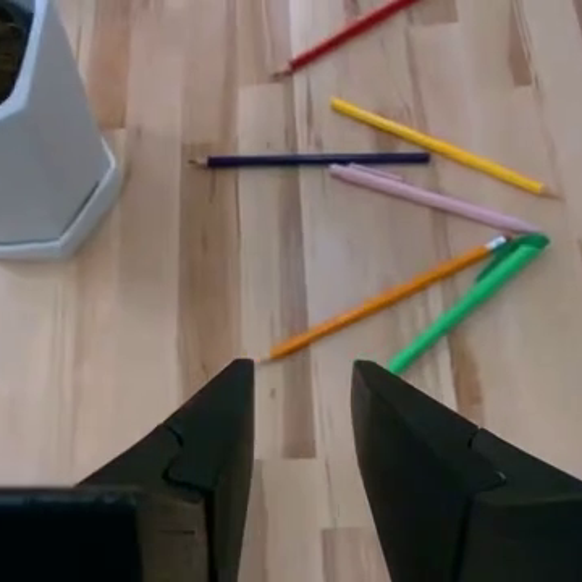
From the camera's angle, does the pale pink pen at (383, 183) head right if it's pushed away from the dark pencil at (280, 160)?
yes

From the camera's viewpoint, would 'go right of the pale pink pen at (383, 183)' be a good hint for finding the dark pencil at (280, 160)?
no

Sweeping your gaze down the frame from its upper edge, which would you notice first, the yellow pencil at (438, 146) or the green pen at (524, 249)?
the yellow pencil

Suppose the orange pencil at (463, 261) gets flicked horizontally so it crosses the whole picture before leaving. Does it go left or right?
left

